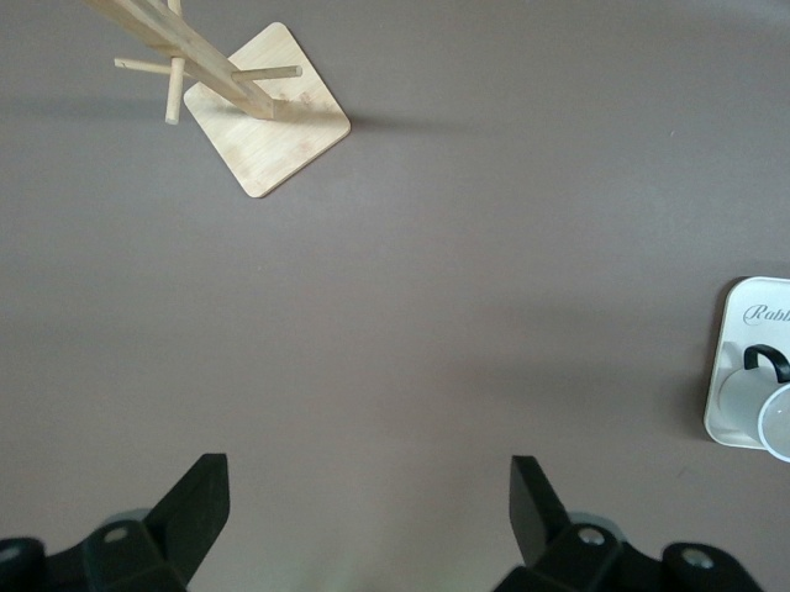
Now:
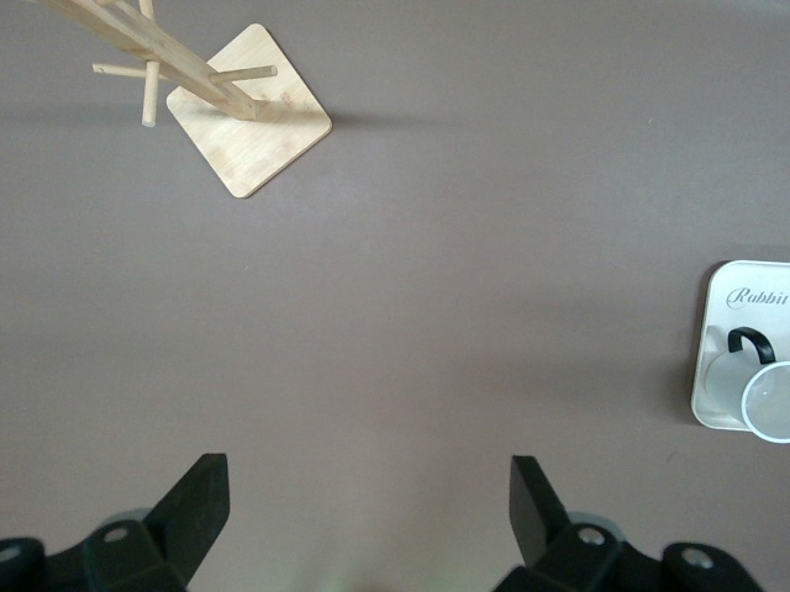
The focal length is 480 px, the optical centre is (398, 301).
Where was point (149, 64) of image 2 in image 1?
[175, 61]
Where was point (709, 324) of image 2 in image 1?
[725, 340]
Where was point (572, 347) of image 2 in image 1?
[585, 358]
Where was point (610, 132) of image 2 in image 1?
[631, 143]
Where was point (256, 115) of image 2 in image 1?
[274, 114]
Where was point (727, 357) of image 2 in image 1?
[743, 374]
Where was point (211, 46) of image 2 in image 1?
[231, 43]
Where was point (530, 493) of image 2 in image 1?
on the gripper
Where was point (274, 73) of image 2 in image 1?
[299, 73]
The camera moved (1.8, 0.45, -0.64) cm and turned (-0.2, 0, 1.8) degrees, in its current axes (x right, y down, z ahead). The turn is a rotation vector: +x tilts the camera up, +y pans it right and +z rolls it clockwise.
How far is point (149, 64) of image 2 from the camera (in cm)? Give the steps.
In image 1: (175, 61)
Lens distortion: small
With the camera's turn undone = (175, 61) rotated by (0.2, 0, -1.8) degrees = (167, 66)
Shift in x = 167 - 149 = 18 px
Pixels from centre = 167 - 398 = -231 px
Depth = (focal length × move right - pixels from centre × move ahead) / shift = (480 × 1.8 - (-231) × (-0.64)) / 18 = (864 - 147.84) / 18 = 716.16 / 18 = 39.8 cm
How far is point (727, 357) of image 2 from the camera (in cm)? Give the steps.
In image 1: (743, 374)
Lens distortion: small
With the camera's turn undone = (743, 374) rotated by (0.2, 0, -1.8) degrees = (745, 361)
Shift in x = 745 - 727 = 18 px
Pixels from centre = 745 - 398 = 347 px
Depth = (focal length × move right - pixels from centre × move ahead) / shift = (480 × 1.8 - 347 × (-0.64)) / 18 = (864 - (-222.08)) / 18 = 1086.08 / 18 = 60.3 cm
